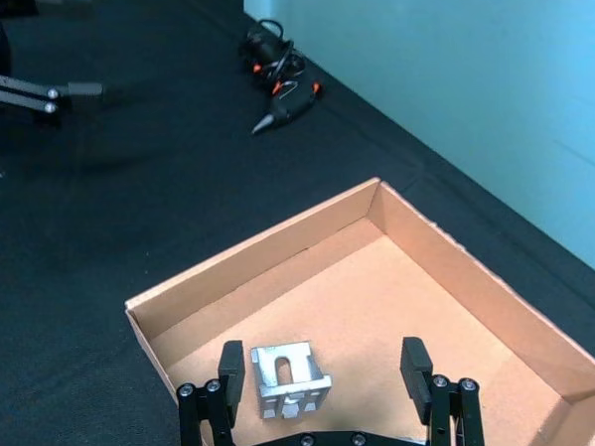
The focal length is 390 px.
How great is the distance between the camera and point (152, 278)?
261mm

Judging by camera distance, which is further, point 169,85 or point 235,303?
point 169,85

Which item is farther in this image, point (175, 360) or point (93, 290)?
point (93, 290)

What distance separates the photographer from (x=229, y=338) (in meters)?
0.240

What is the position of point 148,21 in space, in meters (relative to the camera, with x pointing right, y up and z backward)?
(-0.194, 0.263, -0.502)

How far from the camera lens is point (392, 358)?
25.0cm

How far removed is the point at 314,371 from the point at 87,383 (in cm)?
12.6

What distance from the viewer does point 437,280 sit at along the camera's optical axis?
295mm

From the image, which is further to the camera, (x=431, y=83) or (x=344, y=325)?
(x=431, y=83)

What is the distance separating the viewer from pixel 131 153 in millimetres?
336

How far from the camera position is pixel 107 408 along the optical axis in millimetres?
205

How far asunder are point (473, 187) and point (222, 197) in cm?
23.8

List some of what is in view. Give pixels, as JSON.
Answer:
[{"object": "iron", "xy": [288, 384]}]

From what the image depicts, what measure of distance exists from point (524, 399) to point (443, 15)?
58.7cm

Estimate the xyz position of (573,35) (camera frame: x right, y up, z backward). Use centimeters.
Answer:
(35.3, 24.0, -49.8)

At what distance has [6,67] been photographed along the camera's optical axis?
233mm

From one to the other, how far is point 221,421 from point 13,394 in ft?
0.494

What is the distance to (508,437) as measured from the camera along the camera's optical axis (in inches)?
9.06
